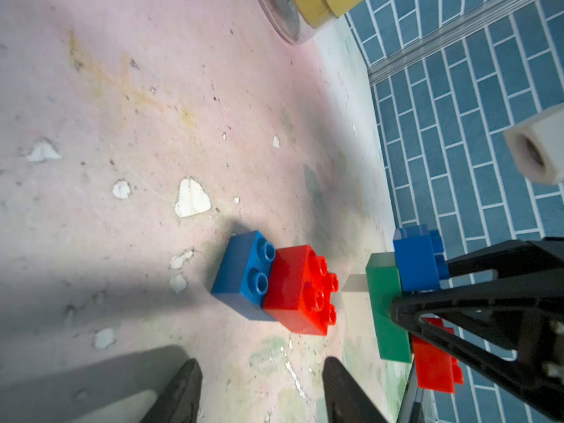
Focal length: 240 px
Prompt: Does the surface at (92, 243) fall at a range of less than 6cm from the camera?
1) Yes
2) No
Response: 2)

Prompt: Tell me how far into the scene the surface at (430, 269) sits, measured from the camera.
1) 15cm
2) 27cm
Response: 1)

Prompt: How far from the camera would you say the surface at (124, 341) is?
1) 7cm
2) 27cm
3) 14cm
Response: 1)

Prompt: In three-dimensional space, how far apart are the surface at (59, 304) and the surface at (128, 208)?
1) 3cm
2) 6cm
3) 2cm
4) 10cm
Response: 1)

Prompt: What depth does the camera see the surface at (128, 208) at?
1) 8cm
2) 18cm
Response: 1)

